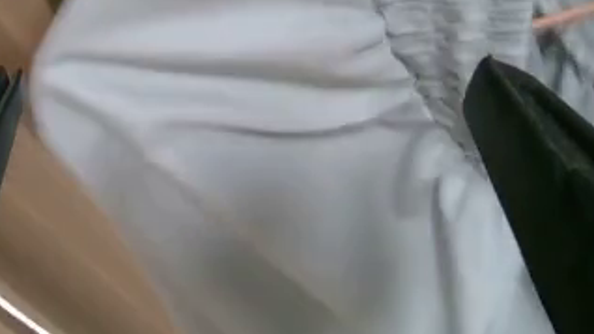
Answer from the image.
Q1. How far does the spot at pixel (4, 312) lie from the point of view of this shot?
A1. Depth: 74.4 centimetres.

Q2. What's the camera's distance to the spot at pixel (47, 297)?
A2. I'd say 78.9 centimetres.

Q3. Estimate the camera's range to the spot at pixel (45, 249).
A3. Somewhere near 76.5 centimetres.

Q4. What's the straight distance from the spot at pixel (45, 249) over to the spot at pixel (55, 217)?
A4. My estimate is 4.8 centimetres.

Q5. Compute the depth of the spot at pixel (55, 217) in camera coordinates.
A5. 75.1 centimetres, roughly.

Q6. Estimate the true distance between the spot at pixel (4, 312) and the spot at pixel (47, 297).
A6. They're about 6.1 centimetres apart.

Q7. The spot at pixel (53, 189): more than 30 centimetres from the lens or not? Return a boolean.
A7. true

